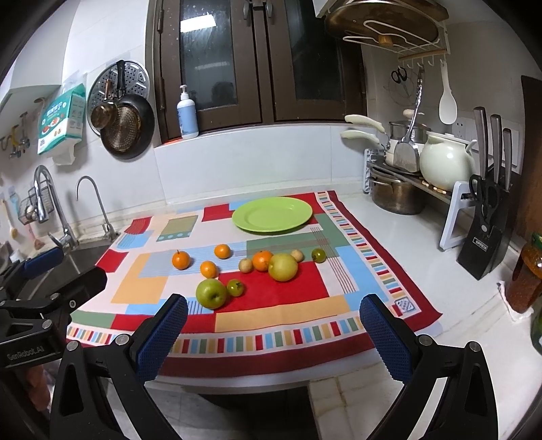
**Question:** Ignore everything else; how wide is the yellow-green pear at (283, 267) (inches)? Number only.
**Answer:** 2.1

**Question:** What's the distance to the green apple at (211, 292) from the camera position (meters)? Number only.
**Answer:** 0.297

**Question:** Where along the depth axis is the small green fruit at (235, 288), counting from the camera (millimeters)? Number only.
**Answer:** 328

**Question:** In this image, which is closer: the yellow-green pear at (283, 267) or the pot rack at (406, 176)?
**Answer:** yellow-green pear

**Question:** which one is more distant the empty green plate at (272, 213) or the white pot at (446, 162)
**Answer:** empty green plate

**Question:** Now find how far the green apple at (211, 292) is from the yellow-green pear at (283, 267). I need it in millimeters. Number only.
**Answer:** 123

